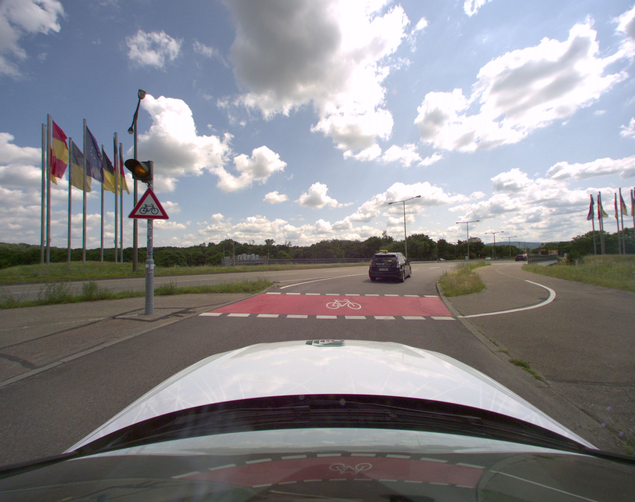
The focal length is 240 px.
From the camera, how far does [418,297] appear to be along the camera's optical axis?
26.7 feet

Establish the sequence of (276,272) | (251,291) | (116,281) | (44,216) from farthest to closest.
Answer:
(44,216) > (276,272) > (116,281) > (251,291)

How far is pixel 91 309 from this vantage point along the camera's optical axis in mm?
5646

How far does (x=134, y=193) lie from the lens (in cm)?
1453

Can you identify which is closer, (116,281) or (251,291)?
(251,291)

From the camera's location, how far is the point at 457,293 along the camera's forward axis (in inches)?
337

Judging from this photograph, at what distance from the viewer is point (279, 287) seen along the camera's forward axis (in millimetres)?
9833

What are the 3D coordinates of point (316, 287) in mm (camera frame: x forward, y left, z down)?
(10060, 222, 1602)

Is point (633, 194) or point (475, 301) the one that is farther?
point (633, 194)

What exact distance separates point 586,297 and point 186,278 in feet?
56.9

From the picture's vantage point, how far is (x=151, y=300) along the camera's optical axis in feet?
22.6

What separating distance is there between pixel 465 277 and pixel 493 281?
60.7 inches

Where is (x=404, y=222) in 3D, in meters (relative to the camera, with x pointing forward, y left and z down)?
(38.79, -13.53, -4.34)

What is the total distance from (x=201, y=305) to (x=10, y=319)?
135 inches

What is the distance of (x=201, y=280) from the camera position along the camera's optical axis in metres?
12.6

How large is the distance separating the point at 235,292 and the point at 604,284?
13.4m

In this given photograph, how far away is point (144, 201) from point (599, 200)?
113667 millimetres

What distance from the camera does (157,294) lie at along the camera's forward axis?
756 centimetres

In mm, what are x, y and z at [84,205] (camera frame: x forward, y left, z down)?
(30775, 30727, -5637)

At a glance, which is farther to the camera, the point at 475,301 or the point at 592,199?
the point at 592,199

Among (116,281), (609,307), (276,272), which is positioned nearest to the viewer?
(609,307)

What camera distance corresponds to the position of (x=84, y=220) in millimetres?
30663

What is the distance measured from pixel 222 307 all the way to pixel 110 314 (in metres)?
2.33
